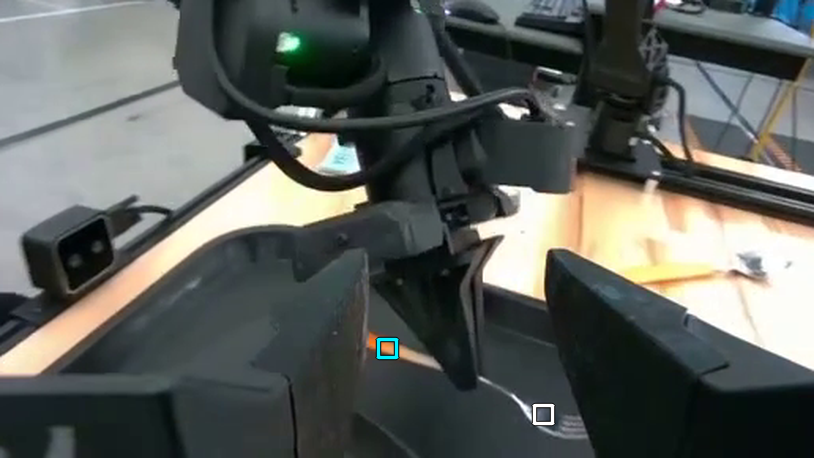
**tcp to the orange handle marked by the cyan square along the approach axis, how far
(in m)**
That'd be 0.187 metres.

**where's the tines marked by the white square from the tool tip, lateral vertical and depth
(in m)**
About 0.068 metres to the right, 0.189 metres down and 0.148 metres forward.

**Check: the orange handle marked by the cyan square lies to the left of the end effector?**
Yep.

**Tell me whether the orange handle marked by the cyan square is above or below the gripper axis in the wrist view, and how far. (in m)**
Just 0.171 metres down.

